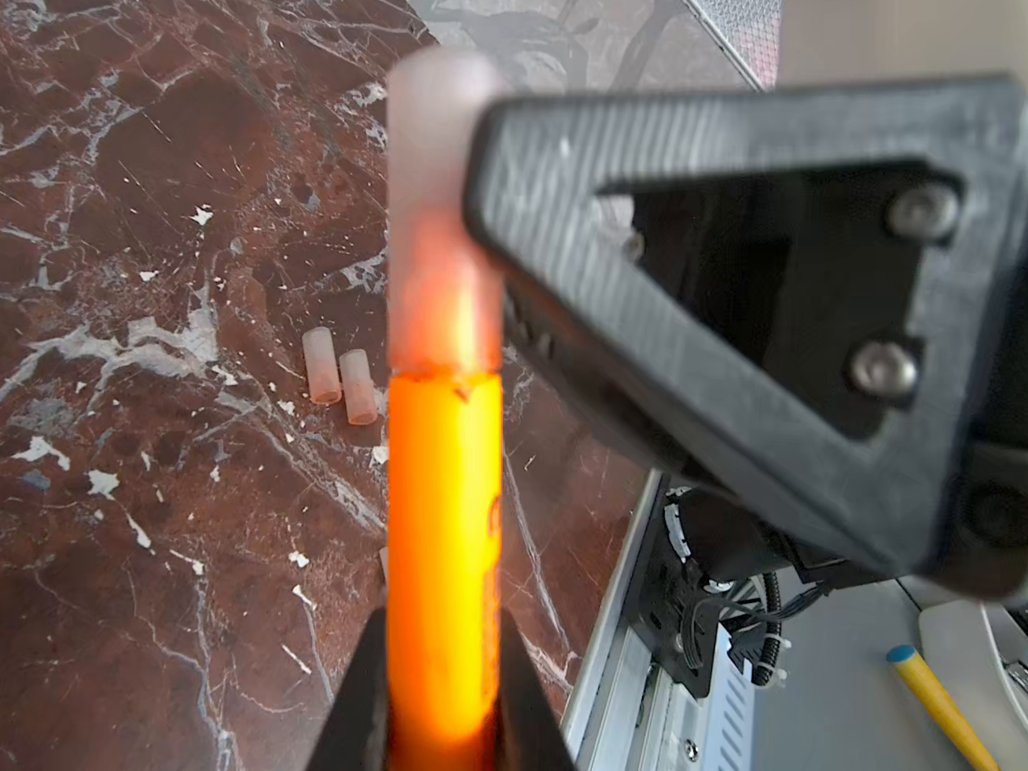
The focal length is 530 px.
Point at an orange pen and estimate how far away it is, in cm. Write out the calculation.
Pixel: (444, 718)
Edges: (388, 429), (501, 430)
Apparent size = √((501 − 388)² + (430 − 429)²) = 113 px
Real size ≈ 1.4 cm
Distance from the camera = focal length × real size / apparent size = 530 × 1.4 / 113 = 6.6 cm
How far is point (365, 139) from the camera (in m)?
0.416
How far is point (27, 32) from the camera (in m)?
0.277
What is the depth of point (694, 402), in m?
0.067
